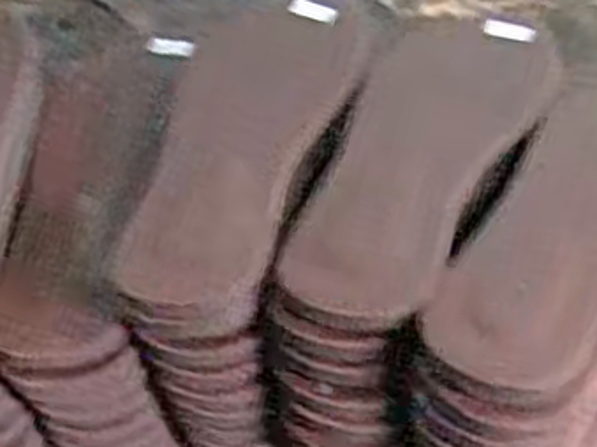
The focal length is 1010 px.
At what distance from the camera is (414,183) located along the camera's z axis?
1.587 feet

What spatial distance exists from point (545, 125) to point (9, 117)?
282 millimetres

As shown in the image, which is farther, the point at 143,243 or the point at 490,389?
the point at 143,243

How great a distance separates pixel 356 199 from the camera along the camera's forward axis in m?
0.479

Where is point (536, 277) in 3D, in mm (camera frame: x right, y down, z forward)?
(106, 24, 444)

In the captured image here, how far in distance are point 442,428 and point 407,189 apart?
11.6 cm

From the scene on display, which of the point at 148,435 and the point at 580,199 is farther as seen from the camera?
the point at 148,435

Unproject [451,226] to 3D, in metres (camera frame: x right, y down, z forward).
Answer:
(0.071, 0.001, 0.465)

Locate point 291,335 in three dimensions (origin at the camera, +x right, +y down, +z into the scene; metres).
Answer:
(-0.003, 0.051, 0.459)

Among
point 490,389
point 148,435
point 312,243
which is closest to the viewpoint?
point 490,389

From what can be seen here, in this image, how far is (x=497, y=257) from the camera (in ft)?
1.487

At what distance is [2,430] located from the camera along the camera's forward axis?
21.02 inches

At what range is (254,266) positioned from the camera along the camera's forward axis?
458mm

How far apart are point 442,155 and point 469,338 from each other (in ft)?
0.362

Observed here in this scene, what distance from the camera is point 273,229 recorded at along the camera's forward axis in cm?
47.5

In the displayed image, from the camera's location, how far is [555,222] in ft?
1.530

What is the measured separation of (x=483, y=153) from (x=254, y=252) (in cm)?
12.6

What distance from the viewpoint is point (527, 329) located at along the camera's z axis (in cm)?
42.5

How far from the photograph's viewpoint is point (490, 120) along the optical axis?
1.684 ft

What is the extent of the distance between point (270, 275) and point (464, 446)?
115 mm

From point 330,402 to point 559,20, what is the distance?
401 mm

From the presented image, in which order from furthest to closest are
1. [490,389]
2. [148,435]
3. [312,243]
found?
1. [148,435]
2. [312,243]
3. [490,389]
